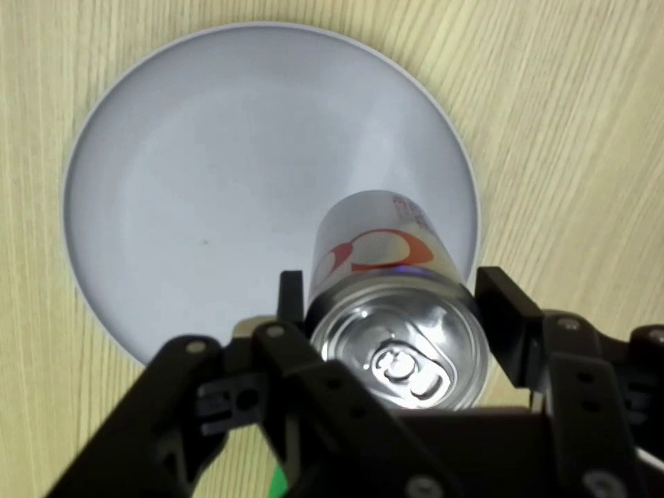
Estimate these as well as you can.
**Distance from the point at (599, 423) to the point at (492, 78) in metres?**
0.247

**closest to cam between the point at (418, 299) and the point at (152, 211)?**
point at (418, 299)

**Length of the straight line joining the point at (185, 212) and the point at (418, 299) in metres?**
0.214

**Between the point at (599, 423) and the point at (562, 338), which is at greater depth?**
point at (562, 338)

